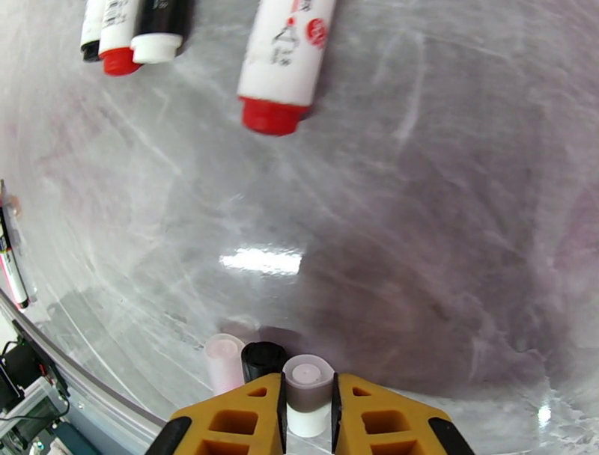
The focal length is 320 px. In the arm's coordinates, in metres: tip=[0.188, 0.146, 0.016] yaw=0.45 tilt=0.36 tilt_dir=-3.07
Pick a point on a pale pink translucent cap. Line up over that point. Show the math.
Pale pink translucent cap: at (223, 348)
Spot straight below the gripper: (315, 386)
Error right in the image ≈ -0.036 m
Error up in the image ≈ 0.002 m
Image right, in the arm's axes = (cos(yaw), sin(yaw)) = (cos(0.45), sin(0.45)) = (0.900, 0.435)
Image up, in the arm's axes = (-sin(yaw), cos(yaw)) = (-0.435, 0.900)
Move = error right * image right + error up * image up = -0.036 * (0.900, 0.435) + 0.002 * (-0.435, 0.900) = (-0.033, -0.014) m
New position = tip + move = (0.188, 0.146) + (-0.033, -0.014) = (0.155, 0.132) m
Length of the move = sqrt((-0.033)^2 + (-0.014)^2) = 0.036 m
Lined up before the move (within 0.02 m)? 0.036 >= 0.02, so no
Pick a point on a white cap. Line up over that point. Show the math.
White cap: at (153, 48)
Spot straight below the gripper: (315, 386)
Error right in the image ≈ -0.044 m
Error up in the image ≈ 0.100 m
Image right, in the arm's axes = (cos(yaw), sin(yaw)) = (cos(0.45), sin(0.45)) = (0.900, 0.435)
Image up, in the arm's axes = (-sin(yaw), cos(yaw)) = (-0.435, 0.900)
Move = error right * image right + error up * image up = -0.044 * (0.900, 0.435) + 0.100 * (-0.435, 0.900) = (-0.083, 0.071) m
New position = tip + move = (0.188, 0.146) + (-0.083, 0.071) = (0.105, 0.217) m
Length of the move = sqrt((-0.083)^2 + 0.071^2) = 0.109 m
Lined up before the move (within 0.02 m)? 0.109 >= 0.02, so no
